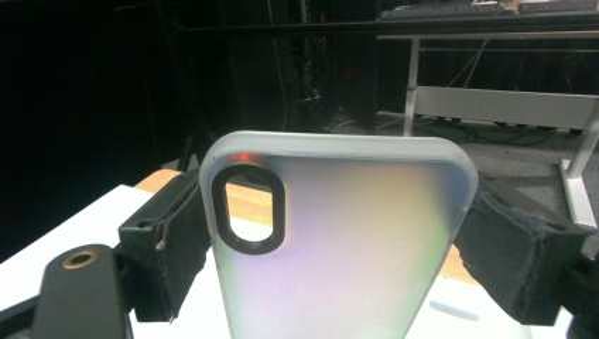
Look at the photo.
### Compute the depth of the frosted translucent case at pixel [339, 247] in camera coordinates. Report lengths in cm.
8.1 cm.

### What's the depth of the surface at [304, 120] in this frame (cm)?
183.3 cm.

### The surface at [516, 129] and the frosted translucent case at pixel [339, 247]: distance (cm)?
222.9 cm.

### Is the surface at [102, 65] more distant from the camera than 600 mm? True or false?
True.

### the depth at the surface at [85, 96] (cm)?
115.7 cm.

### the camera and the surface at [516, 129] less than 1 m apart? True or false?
False.

